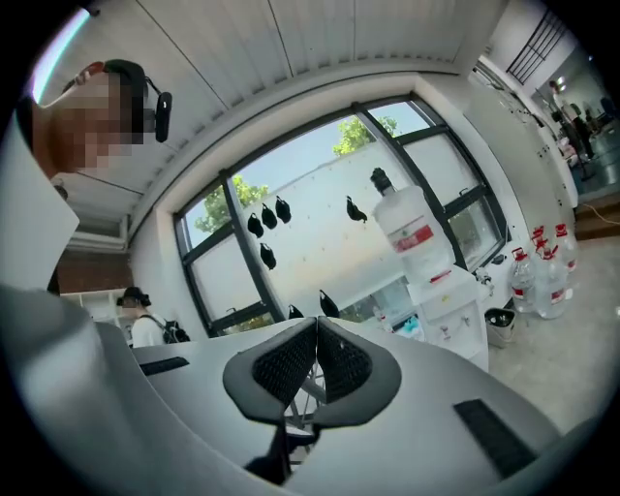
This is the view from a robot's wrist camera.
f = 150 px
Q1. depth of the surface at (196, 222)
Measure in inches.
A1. 57.2 in, roughly.

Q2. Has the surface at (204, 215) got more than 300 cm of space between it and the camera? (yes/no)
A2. no

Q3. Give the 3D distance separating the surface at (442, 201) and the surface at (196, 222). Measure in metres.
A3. It comes to 2.660 m.

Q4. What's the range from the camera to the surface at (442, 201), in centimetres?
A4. Roughly 108.2 cm from the viewpoint.

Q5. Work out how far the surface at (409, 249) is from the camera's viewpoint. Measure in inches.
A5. 22.9 in or so.

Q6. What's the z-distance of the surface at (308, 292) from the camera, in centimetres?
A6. Somewhere near 125.4 cm.

